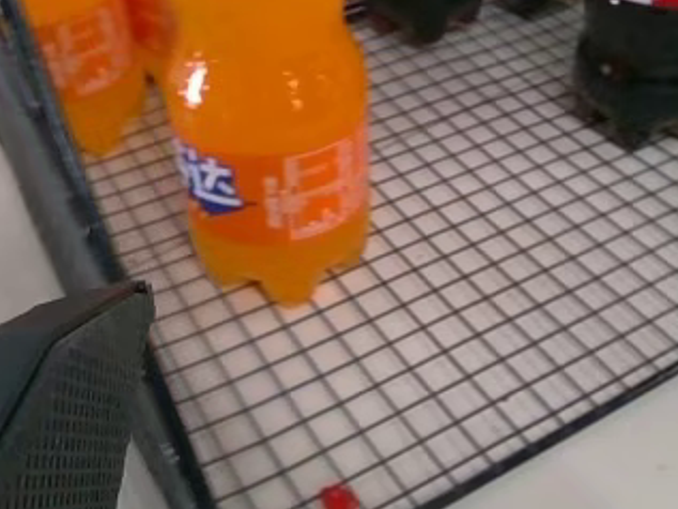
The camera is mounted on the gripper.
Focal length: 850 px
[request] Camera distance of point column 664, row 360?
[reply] 25.4 centimetres.
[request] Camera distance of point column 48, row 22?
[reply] 30.2 centimetres.
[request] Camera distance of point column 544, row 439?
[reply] 23.5 centimetres.
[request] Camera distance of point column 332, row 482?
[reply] 23.0 centimetres.
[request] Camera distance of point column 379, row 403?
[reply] 25.0 centimetres.
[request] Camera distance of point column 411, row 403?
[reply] 24.9 centimetres.
